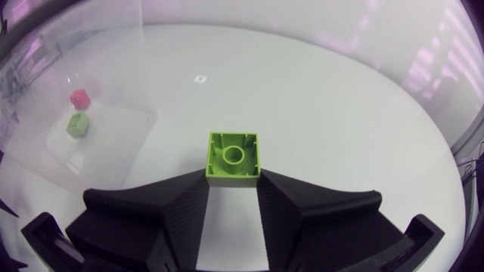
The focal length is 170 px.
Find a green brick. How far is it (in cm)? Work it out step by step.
Position in the image: (232, 171)
Edges: (232, 133), (232, 187)
Span in the image = 187 − 133 = 54 px
Actual span ≈ 3.4 cm
Distance = focal length × actual span ÷ span in the image = 170 × 3.4 ÷ 54 = 10.7 cm
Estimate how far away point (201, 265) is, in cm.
11.0
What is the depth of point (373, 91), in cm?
28.2
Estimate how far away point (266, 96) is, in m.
0.24
